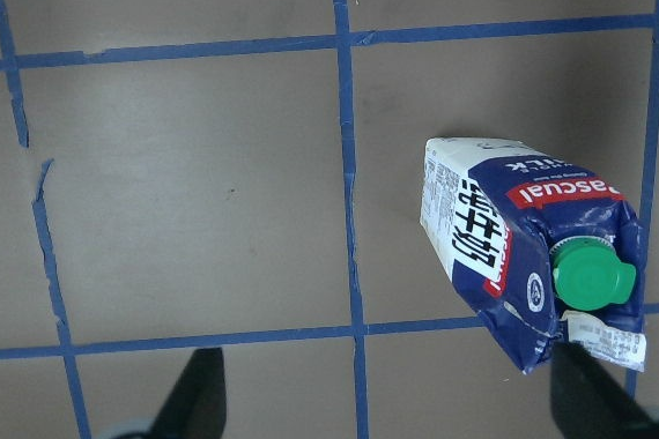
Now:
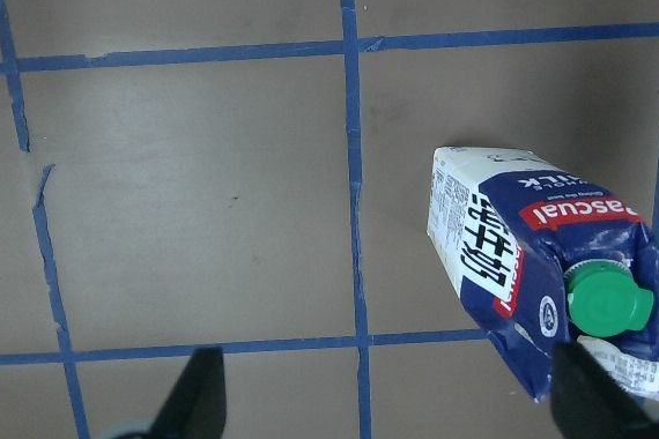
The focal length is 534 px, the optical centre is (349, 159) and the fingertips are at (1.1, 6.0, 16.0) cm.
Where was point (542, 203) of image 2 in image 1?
[528, 184]
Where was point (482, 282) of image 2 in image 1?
[473, 264]
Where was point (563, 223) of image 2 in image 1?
[548, 202]
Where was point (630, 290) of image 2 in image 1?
[613, 264]
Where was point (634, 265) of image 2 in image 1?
[616, 240]
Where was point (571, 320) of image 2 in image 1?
[556, 294]
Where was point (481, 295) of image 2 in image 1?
[472, 277]
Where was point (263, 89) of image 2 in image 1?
[258, 83]
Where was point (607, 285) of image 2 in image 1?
[591, 260]
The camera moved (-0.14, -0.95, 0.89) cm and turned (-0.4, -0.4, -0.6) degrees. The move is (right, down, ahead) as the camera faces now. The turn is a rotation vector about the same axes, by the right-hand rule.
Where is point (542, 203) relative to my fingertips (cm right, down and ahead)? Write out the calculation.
Match in image 1: (528, 184)
Lens distortion: small
Without the rotation = (528, 184) rotated by (0.4, 0.4, 0.6) degrees = (532, 182)
Shift in y = 182 − 203 = -21 px
Pixels from centre = 182 − 159 = 23 px
Depth = (focal length × move down − pixels from centre × move ahead) / shift = (534 × (-0.95) − 23 × 0.89) / (-21) = (-507.3 − 20.47) / (-21) = -527.77 / (-21) = 25.1 cm
Right of the camera = (x − centre x) × depth / focal length = (542 − 349) × 25.1 / 534 = 9.1 cm
Down from the camera = (y − centre y) × depth / focal length = (203 − 159) × 25.1 / 534 = 2.1 cm
From the fingertips = (right, down, depth) − fingertips = (9.1, 2.1, 25.1) − (1.1, 6.0, 16.0) = (8.0, -3.9, 9.1) cm
Is that point where the fingertips would close? no
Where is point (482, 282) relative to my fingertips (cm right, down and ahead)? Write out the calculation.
Match in image 1: (473, 264)
Lens distortion: small
Without the rotation = (473, 264) rotated by (0.4, 0.4, 0.6) degrees = (476, 262)
Shift in y = 262 − 282 = -20 px
Pixels from centre = 262 − 159 = 103 px
Depth = (focal length × move down − pixels from centre × move ahead) / shift = (534 × (-0.95) − 103 × 0.89) / (-20) = (-507.3 − 91.67) / (-20) = -598.97 / (-20) = 29.9 cm
Right of the camera = (x − centre x) × depth / focal length = (482 − 349) × 29.9 / 534 = 7.4 cm
Down from the camera = (y − centre y) × depth / focal length = (282 − 159) × 29.9 / 534 = 6.9 cm
From the fingertips = (right, down, depth) − fingertips = (7.4, 6.9, 29.9) − (1.1, 6.0, 16.0) = (6.3, 0.9, 13.9) cm
Is that point where the fingertips would close? no
